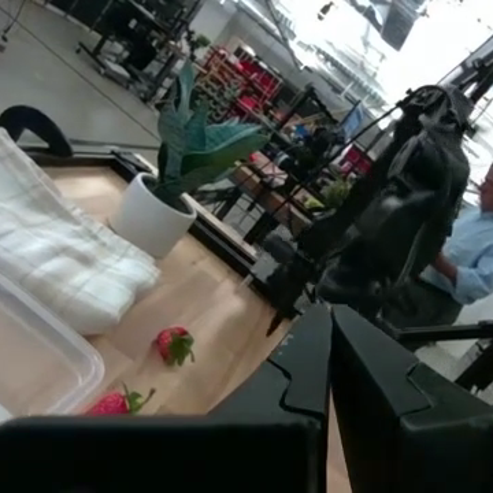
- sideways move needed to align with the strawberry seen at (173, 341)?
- 13.3 centimetres to the left.
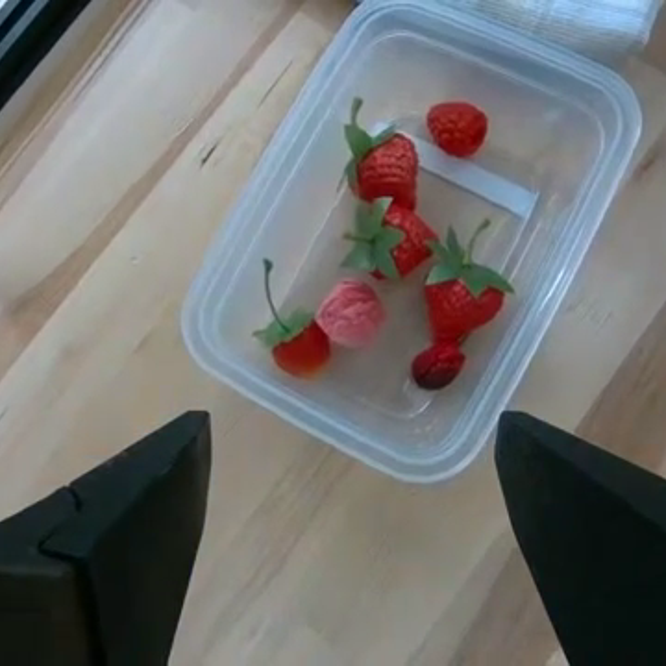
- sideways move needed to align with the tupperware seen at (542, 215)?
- 9.4 centimetres to the right.
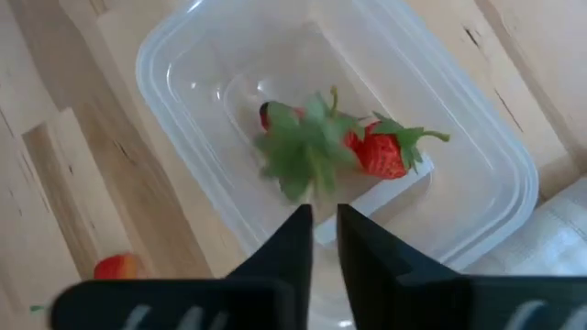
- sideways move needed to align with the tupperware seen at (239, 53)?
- 5.1 centimetres to the left.
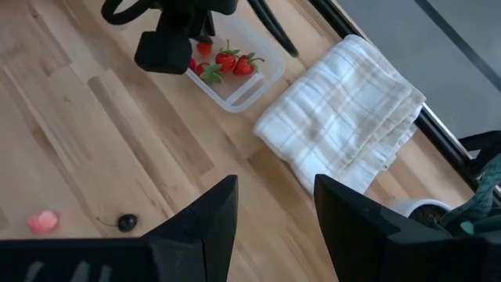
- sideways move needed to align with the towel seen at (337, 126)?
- 11.4 centimetres to the right.
